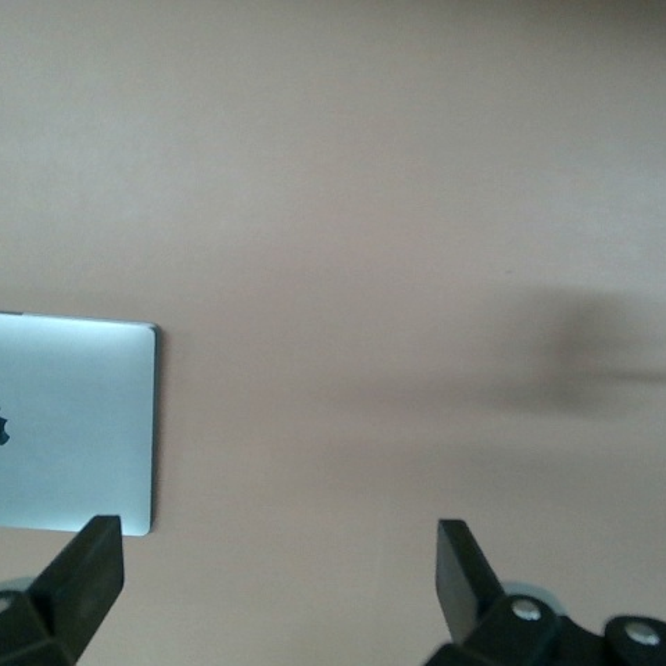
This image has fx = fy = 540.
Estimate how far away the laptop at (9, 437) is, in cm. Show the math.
Actual span ≈ 21.0 cm
Edge pixels: (4, 525), (18, 314)
Apparent span = √((18 − 4)² + (525 − 314)²) = 211 px
Depth = focal length × actual span / apparent span = 540 × 21.0 / 211 = 53.7 cm
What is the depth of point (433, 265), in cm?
51.0
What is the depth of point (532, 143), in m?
0.497
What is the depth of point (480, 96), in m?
0.490
